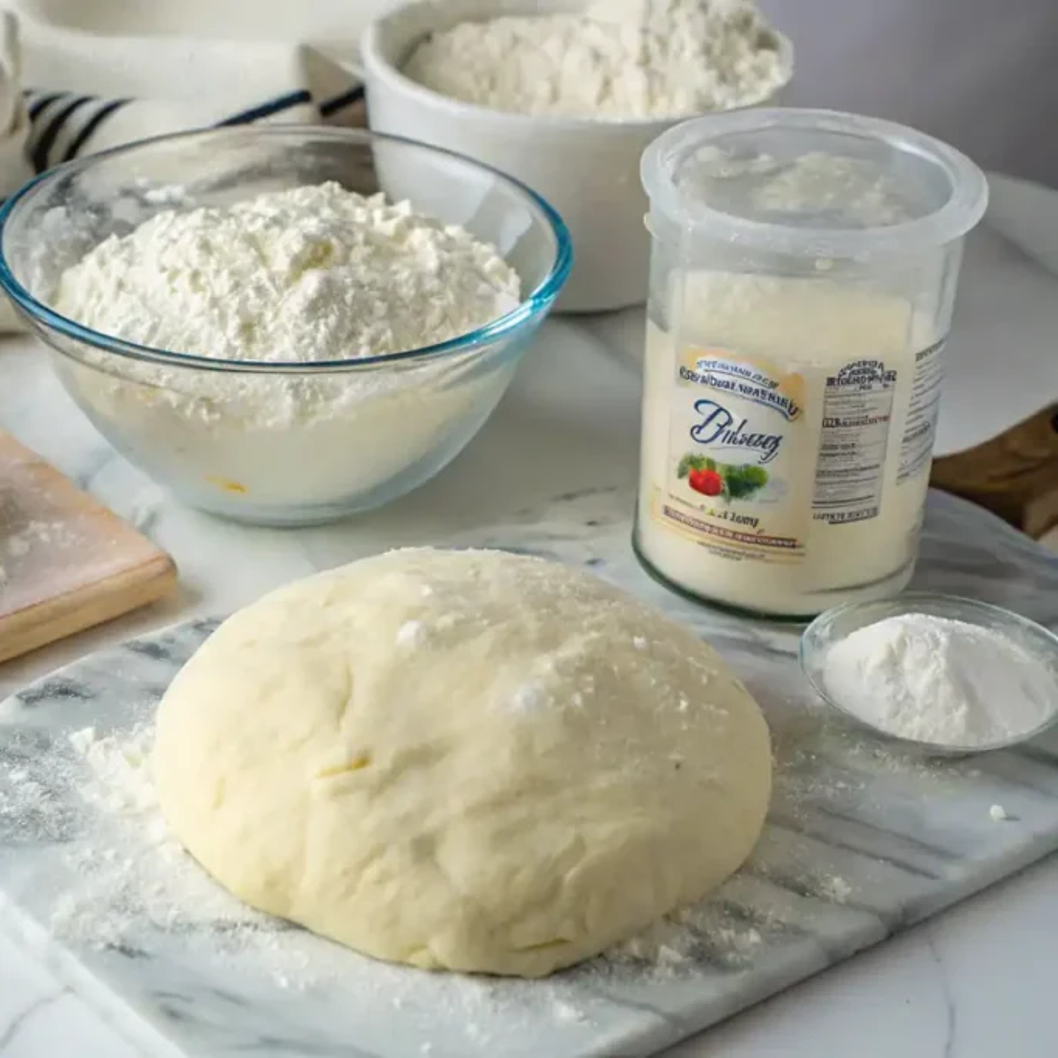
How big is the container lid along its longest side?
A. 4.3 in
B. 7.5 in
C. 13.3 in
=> A.
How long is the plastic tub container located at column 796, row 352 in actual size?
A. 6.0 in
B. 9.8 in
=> A.
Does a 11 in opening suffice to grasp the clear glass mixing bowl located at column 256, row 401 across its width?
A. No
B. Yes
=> B.
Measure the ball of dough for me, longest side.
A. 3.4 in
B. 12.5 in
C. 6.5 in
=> C.
